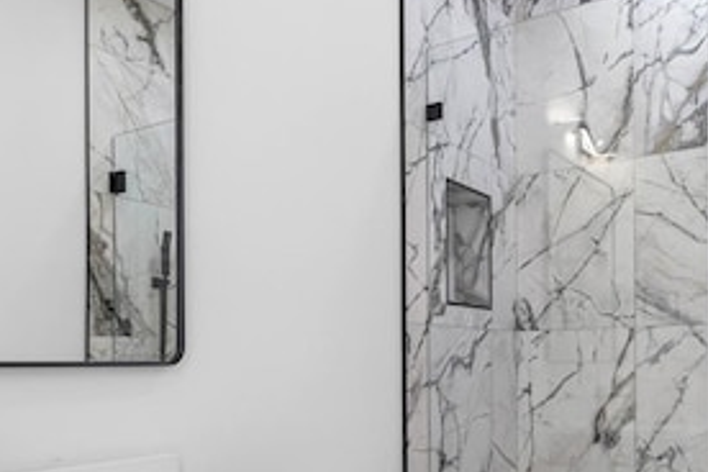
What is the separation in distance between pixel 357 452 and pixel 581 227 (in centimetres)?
111

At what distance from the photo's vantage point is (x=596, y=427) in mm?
2547

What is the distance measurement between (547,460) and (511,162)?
102cm

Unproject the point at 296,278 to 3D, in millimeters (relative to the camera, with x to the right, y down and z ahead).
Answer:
(-132, 102, 1871)

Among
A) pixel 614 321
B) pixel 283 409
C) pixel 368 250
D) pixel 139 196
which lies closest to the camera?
pixel 139 196

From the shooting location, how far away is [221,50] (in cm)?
171

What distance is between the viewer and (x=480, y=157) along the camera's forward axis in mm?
2725

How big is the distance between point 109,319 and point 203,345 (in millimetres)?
240

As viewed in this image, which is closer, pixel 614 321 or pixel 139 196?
pixel 139 196

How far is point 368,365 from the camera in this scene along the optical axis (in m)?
2.11

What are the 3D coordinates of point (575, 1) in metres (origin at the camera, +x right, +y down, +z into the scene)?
(0.81, -0.84, 3.08)

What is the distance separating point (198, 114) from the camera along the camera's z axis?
1640 millimetres

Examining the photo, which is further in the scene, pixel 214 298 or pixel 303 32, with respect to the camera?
pixel 303 32

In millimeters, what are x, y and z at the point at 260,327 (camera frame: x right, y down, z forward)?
(-201, 199, 1734)

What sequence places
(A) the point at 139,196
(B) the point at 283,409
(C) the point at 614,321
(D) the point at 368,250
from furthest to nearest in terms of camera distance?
(C) the point at 614,321, (D) the point at 368,250, (B) the point at 283,409, (A) the point at 139,196

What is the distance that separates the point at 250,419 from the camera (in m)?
1.67

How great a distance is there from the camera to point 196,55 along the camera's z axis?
165cm

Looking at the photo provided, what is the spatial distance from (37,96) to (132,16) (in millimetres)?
263

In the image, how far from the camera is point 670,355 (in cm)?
235

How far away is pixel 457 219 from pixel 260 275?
1006 millimetres

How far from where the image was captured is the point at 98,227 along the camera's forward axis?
1393mm

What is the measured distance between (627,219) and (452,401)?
782 millimetres

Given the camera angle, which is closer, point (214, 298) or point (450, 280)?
point (214, 298)
